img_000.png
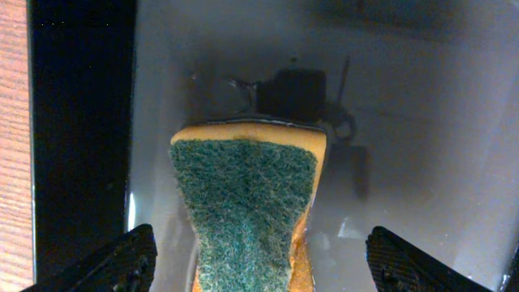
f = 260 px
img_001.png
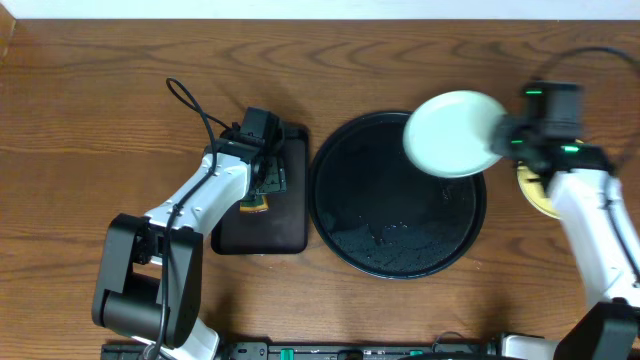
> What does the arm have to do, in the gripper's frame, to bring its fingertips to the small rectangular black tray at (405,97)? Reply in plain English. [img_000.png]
Looks like 59 mm to the right, 43 mm up and 33 mm forward.
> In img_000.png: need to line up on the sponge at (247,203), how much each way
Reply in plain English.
Move 4 mm to the left and 16 mm up to align with the sponge at (247,203).
